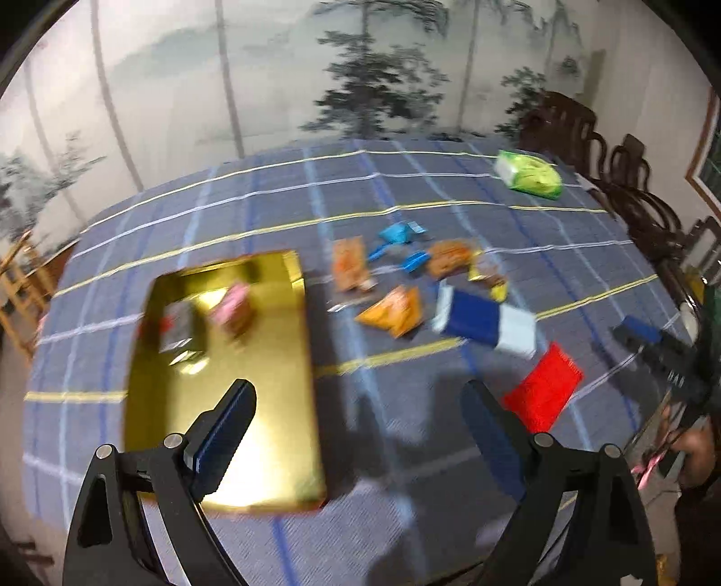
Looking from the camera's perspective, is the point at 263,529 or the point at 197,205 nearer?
the point at 263,529

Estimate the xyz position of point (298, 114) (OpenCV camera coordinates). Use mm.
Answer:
(-230, -727, 850)

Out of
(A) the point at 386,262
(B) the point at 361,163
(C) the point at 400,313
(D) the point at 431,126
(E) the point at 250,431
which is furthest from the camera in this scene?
(D) the point at 431,126

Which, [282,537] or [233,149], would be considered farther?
[233,149]

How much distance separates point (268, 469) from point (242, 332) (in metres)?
0.140

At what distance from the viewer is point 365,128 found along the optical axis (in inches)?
37.64

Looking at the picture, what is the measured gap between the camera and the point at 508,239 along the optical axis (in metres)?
0.366

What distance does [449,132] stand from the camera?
42.17 inches

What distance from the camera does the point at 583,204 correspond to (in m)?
0.475

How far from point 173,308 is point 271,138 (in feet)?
3.083

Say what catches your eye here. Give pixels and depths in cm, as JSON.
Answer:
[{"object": "green pack", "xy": [529, 173], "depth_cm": 42.6}, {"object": "blue plaid tablecloth", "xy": [405, 450], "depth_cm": 20.9}, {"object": "gold tray", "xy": [270, 405], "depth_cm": 23.0}, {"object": "red packet", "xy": [543, 391], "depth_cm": 22.3}, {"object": "dark packet", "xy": [180, 327], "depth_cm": 24.0}, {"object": "pink packet", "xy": [232, 311], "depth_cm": 24.8}]

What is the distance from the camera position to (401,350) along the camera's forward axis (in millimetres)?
264

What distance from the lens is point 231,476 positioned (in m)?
0.189

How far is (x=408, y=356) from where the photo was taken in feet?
0.853

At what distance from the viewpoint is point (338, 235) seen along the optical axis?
35.7cm

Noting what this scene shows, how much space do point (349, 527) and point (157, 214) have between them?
22.39 inches

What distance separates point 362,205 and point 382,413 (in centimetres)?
29.8

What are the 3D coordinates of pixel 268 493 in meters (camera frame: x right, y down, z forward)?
(-0.076, 0.156, 0.184)
